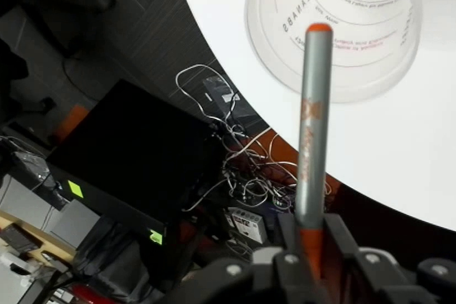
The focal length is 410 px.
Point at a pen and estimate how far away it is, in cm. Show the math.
Location: (314, 129)
Endpoints: (298, 149), (326, 150)
Size in the image = √((326 - 298)² + (150 - 149)²) = 28 px
Actual size ≈ 1.1 cm
Distance = focal length × actual size / size in the image = 410 × 1.1 / 28 = 16.1 cm
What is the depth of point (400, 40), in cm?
23.6
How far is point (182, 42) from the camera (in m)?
1.522
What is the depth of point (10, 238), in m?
2.006
